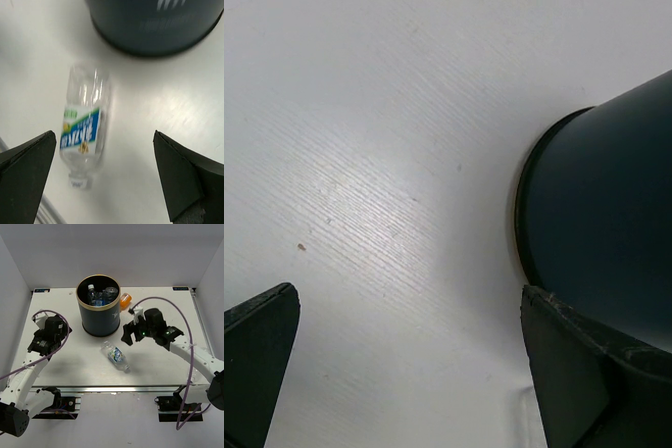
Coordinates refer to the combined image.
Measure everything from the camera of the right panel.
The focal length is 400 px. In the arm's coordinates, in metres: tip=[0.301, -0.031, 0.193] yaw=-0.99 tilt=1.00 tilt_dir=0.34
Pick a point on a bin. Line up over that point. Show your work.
Bin: pixel (654, 205)
Going straight down, the gripper lands at: (336, 285)
Offset right in the picture ≈ 0.152 m
Offset up in the picture ≈ 0.047 m
Picture right, in the arm's axes = (cos(yaw), sin(yaw)) = (cos(-0.99), sin(-0.99)) = (0.549, -0.836)
Picture up, in the arm's axes = (-sin(yaw), cos(yaw)) = (0.836, 0.549)
Move = offset right * picture right + offset up * picture up = 0.152 * (0.549, -0.836) + 0.047 * (0.836, 0.549) = (0.123, -0.101) m
Goal = tip + move = (0.301, -0.031) + (0.123, -0.101) = (0.424, -0.132) m
Distance to move = sqrt(0.123^2 + (-0.101)^2) = 0.159 m
Lined up before the move (within 0.02 m)? 0.159 >= 0.02, so no
